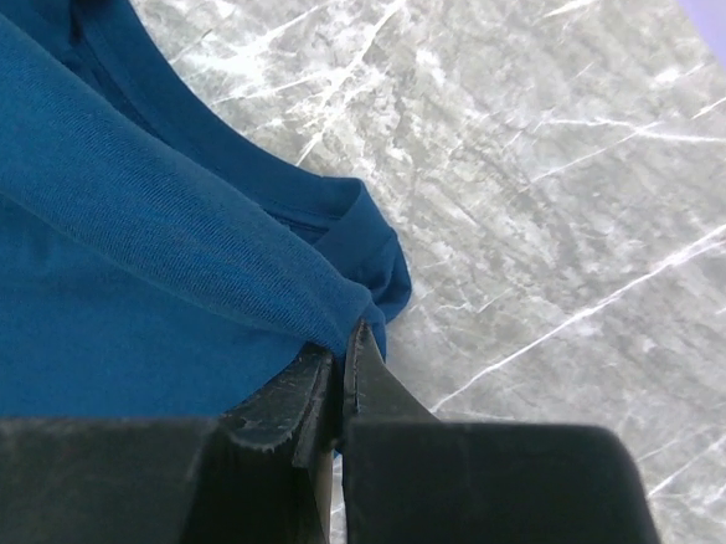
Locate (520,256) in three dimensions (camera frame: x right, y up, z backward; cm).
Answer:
(8.2, 0.8, -25.5)

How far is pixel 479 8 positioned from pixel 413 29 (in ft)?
0.12

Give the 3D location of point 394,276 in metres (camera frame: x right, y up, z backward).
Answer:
(0.015, -0.002, -0.237)

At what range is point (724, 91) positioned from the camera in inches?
10.51

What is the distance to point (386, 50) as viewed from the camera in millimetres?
235

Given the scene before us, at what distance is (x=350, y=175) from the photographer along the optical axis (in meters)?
0.24

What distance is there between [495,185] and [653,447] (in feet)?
0.58

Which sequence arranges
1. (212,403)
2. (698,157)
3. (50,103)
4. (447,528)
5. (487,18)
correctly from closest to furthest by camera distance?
(447,528)
(50,103)
(212,403)
(487,18)
(698,157)

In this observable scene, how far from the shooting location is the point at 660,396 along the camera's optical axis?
0.905ft

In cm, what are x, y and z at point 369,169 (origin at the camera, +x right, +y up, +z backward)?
(0.3, 5.0, -23.8)

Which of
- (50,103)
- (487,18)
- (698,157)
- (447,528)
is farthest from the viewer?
(698,157)

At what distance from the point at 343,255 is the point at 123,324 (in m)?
0.10

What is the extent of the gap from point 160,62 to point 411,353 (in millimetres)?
179

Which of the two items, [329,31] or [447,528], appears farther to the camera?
[329,31]

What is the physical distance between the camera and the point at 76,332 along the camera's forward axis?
21.2 centimetres

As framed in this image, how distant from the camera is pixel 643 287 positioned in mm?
268

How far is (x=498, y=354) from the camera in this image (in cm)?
25.7

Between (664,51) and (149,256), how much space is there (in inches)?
10.96

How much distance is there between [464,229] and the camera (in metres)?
0.25

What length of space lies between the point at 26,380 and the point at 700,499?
366 mm

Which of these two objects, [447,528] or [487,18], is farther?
[487,18]

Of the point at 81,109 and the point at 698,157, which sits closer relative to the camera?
the point at 81,109

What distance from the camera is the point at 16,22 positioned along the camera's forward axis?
0.652 feet
